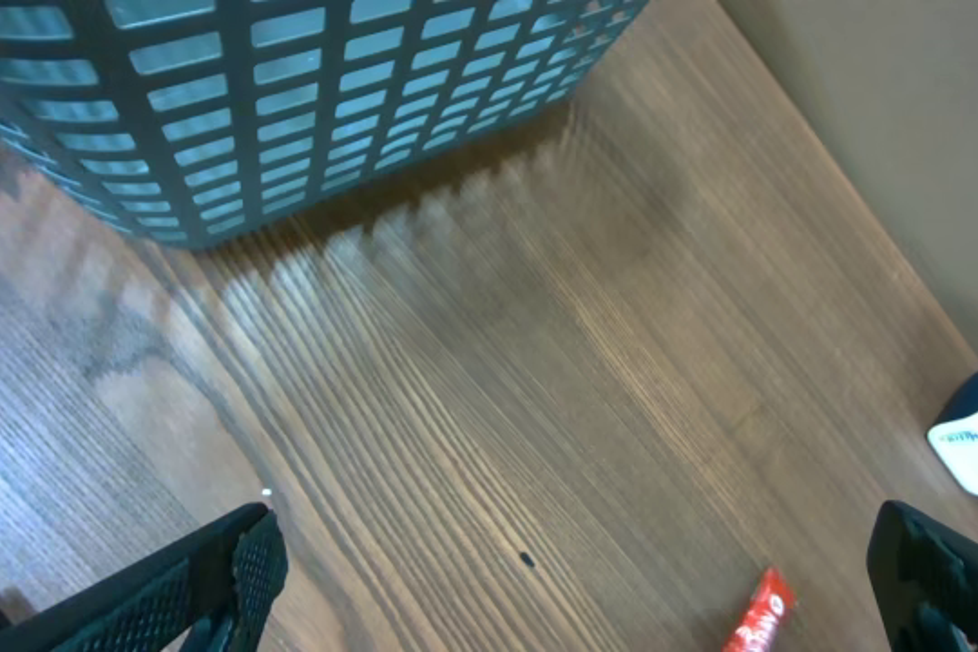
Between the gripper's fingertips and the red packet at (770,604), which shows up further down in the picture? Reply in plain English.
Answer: The red packet at (770,604) is further down in the picture.
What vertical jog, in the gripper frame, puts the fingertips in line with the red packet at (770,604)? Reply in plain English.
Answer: For the arm to point straight at the red packet at (770,604), its up/down shift in gripper coordinates is 317 millimeters down.
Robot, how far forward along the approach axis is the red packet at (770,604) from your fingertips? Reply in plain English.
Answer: Along the tool axis, the red packet at (770,604) sits beyond the tool tip by 240 millimeters.
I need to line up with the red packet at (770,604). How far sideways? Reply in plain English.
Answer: Compared with the fingertips, the red packet at (770,604) sits off to the side by 150 millimeters right.
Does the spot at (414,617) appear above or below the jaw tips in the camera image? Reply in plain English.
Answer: The spot at (414,617) appears below the jaw tips in the camera image.
